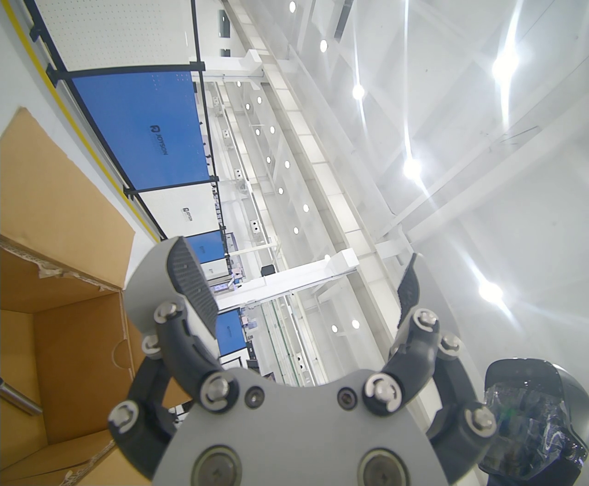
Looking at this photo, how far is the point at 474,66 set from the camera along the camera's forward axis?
3072mm

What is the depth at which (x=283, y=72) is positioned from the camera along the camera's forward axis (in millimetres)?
6819

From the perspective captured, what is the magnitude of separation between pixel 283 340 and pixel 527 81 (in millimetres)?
8020

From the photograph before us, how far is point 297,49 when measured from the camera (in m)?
6.202

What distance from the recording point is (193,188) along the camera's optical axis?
9.308 ft

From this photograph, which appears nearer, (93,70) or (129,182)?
(93,70)

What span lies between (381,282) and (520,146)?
346.6 centimetres

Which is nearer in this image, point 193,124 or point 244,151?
point 193,124

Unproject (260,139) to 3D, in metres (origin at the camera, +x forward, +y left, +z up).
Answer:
(8.456, 1.549, 4.015)

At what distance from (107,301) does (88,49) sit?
2.170 m

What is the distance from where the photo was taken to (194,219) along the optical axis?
133.94 inches

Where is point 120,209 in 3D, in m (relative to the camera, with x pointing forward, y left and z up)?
(2.300, 1.955, 0.363)

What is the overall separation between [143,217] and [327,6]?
246.39 inches

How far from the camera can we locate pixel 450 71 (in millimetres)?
3359

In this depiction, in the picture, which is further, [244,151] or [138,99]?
[244,151]

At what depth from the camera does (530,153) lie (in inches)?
107.66

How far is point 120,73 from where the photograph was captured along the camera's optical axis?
63.62 inches

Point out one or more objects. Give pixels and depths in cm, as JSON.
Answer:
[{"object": "box wall", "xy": [60, 299], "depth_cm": 33.0}]
